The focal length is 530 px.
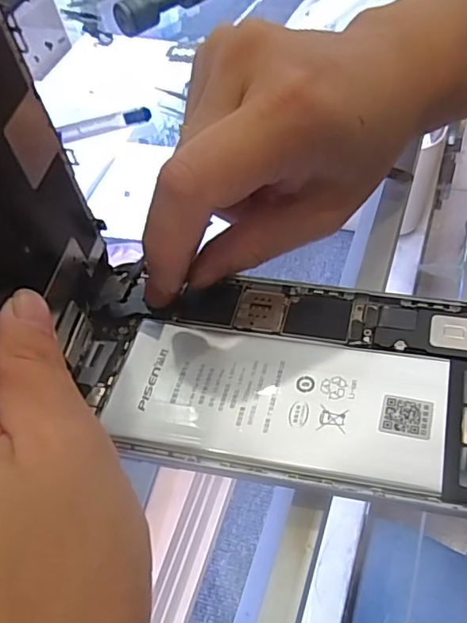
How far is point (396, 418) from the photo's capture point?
158 millimetres

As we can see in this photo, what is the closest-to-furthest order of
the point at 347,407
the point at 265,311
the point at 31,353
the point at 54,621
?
the point at 54,621, the point at 31,353, the point at 347,407, the point at 265,311

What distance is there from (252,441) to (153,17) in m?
0.282

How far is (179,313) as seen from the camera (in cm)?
20.0

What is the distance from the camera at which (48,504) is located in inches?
3.99

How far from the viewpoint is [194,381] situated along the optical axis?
17.9 cm

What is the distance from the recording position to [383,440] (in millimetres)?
154

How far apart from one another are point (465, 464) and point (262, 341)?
0.079 metres

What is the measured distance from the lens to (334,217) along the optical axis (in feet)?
0.630

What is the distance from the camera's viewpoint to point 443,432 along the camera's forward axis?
152 mm

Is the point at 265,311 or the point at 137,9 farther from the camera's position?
the point at 137,9

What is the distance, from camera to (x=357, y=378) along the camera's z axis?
0.556 feet

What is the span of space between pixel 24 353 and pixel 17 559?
0.057 metres

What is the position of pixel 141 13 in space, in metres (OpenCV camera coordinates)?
(-0.047, -0.163, 0.337)

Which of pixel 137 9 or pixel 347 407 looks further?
pixel 137 9

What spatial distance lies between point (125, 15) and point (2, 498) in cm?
31.0

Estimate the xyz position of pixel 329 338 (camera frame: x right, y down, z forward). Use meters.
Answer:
(0.035, 0.011, 0.182)

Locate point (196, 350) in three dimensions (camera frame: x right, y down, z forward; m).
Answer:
(-0.011, 0.016, 0.188)

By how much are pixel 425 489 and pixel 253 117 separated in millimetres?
117

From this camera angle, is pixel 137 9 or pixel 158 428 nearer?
pixel 158 428

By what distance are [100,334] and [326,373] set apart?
3.32 inches

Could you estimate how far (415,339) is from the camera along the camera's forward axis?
176 millimetres

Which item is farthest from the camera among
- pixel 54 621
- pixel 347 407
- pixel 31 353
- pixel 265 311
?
pixel 265 311
